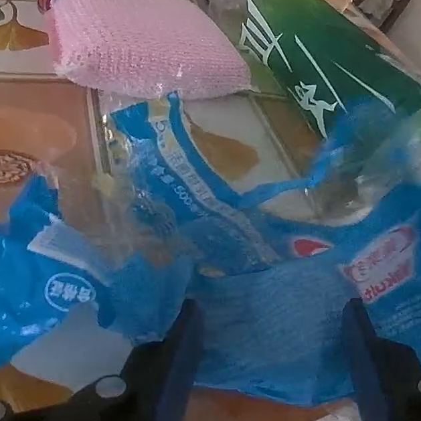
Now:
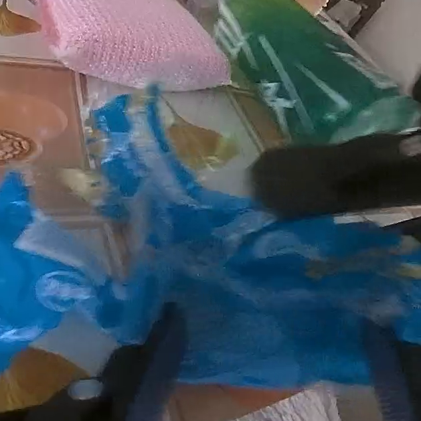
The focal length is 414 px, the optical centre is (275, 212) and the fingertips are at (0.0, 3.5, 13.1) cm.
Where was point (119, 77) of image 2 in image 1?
[129, 90]
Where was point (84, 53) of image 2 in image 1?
[89, 68]
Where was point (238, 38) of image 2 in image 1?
[269, 39]
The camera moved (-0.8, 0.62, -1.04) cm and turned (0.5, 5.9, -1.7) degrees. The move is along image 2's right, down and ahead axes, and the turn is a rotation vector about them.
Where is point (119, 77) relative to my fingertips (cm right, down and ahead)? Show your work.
In image 1: (129, 90)
Lens distortion: too large to triangulate
Estimated depth ≈ 18.3 cm
Right of the camera ≈ -7.6 cm
Down from the camera ≈ -6.5 cm
From the fingertips = (right, down, depth) - fingertips = (-7.6, -6.5, 18.3) - (0.0, 3.5, 13.1) = (-7.6, -10.0, 5.2) cm
Would the fingertips close on that exact spot? no
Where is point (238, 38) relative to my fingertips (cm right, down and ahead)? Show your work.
In image 1: (269, 39)
Lens distortion: too large to triangulate
Estimated depth ≈ 22.0 cm
Right of the camera ≈ -2.1 cm
Down from the camera ≈ -9.9 cm
From the fingertips = (right, down, depth) - fingertips = (-2.1, -9.9, 22.0) - (0.0, 3.5, 13.1) = (-2.1, -13.4, 8.9) cm
Would the fingertips close on that exact spot? no
